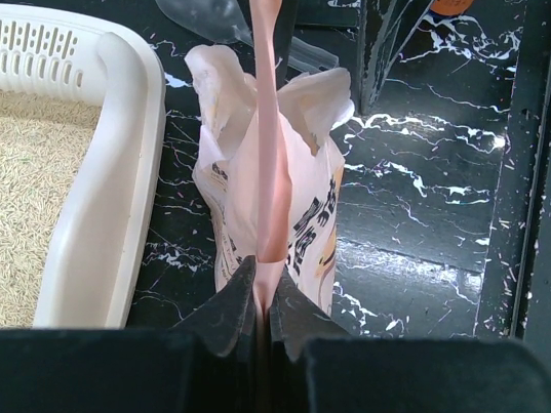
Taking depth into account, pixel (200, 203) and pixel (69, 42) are 0.19 meters apart.
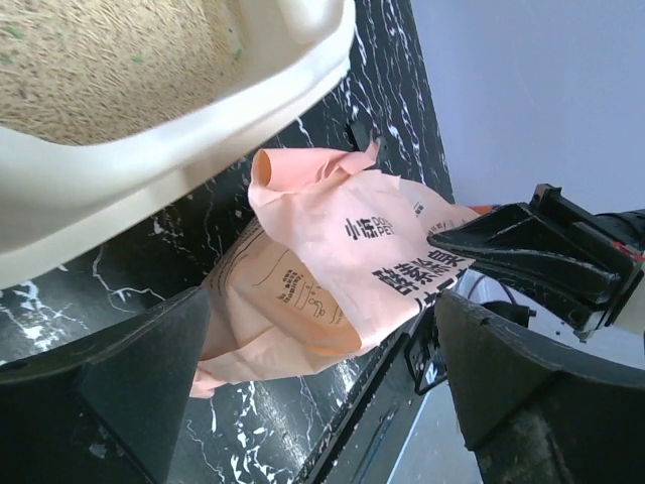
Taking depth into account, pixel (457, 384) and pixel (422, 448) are 0.58 meters apart.
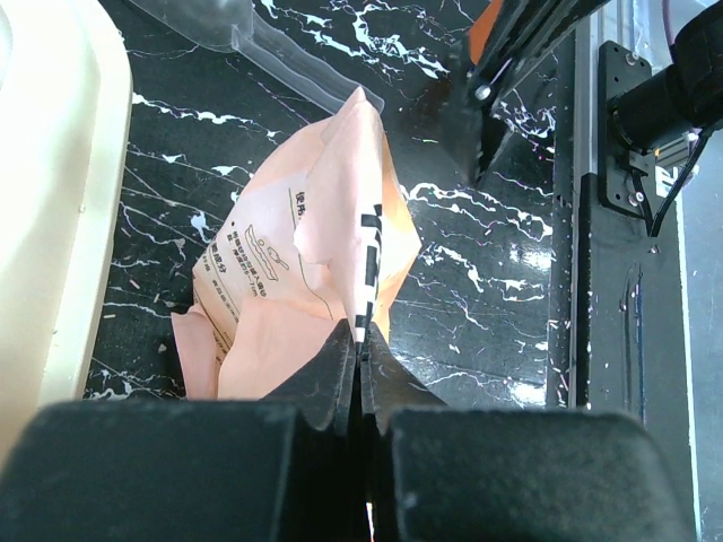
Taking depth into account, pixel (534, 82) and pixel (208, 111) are 0.32 meters apart.
